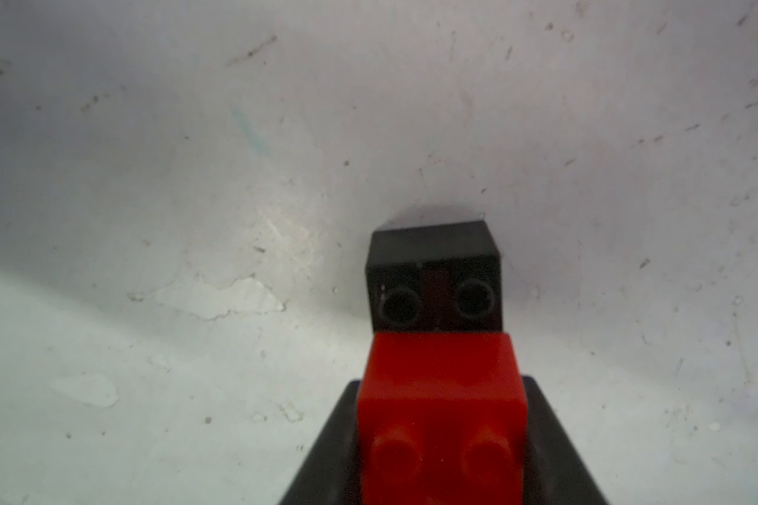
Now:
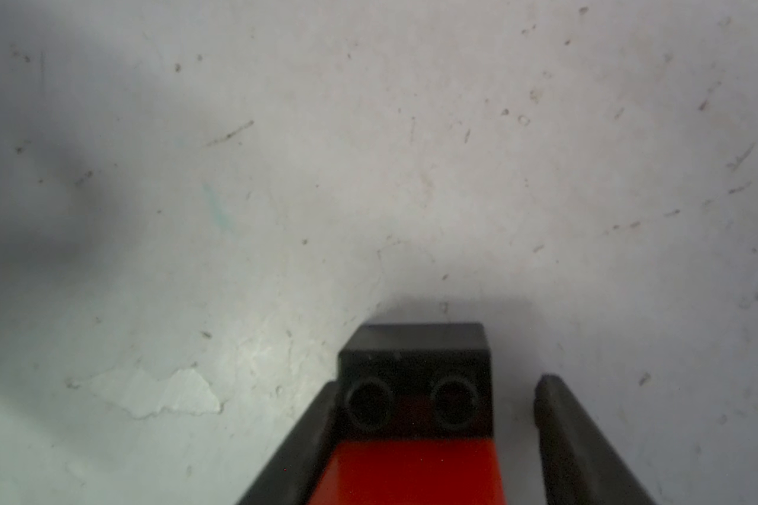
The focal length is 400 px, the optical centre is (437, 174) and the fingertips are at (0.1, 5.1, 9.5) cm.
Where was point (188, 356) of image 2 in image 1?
[245, 268]
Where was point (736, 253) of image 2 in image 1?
[738, 161]
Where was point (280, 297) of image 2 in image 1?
[327, 215]
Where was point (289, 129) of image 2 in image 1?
[318, 45]
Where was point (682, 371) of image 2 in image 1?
[675, 256]
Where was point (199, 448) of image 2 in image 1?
[269, 338]
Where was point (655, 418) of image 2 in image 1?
[648, 290]
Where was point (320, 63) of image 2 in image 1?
out of view
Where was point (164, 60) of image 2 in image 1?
out of view
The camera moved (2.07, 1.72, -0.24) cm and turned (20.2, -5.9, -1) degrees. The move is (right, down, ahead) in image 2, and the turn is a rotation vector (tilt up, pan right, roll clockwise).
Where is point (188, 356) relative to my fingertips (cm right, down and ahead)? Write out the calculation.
In image 1: (245, 268)
Lens distortion: small
Without the rotation = (245, 268) rotated by (-20.2, 5.9, 1) degrees = (265, 425)
Disparity in x = 265 − 188 = 77 px
Pixels from centre = 265 − 437 = -172 px
Depth = (focal length × move right − pixels from centre × move ahead) / disparity = (400 × 2.07 − (-172) × (-0.24)) / 77 = (828 − 41.28) / 77 = 786.72 / 77 = 10.2 cm
Right of the camera ≈ -6.4 cm
Down from the camera ≈ 4.3 cm
Offset = (right, down, depth) − fingertips = (-6.4, 4.3, 10.2) − (0.1, 5.1, 9.5) = (-6.5, -0.8, 0.7) cm
Would closing now pinch that exact spot? no
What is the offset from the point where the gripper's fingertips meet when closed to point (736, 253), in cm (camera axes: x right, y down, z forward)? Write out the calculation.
In image 1: (738, 161)
Lens distortion: small
Without the rotation = (738, 161) rotated by (-20.2, 5.9, 1) degrees = (828, 319)
Disparity in x = 828 − 736 = 92 px
Pixels from centre = 828 − 437 = 391 px
Depth = (focal length × move right − pixels from centre × move ahead) / disparity = (400 × 2.07 − 391 × (-0.24)) / 92 = (828 − (-93.84)) / 92 = 921.84 / 92 = 10.0 cm
Right of the camera = (x − centre x) × depth / focal length = (736 − 437) × 10.0 / 400 = 7.5 cm
Down from the camera = (y − centre y) × depth / focal length = (253 − 174) × 10.0 / 400 = 2.0 cm
Offset = (right, down, depth) − fingertips = (7.5, 2.0, 10.0) − (0.1, 5.1, 9.5) = (7.4, -3.1, 0.5) cm
Would closing now pinch that exact spot? no
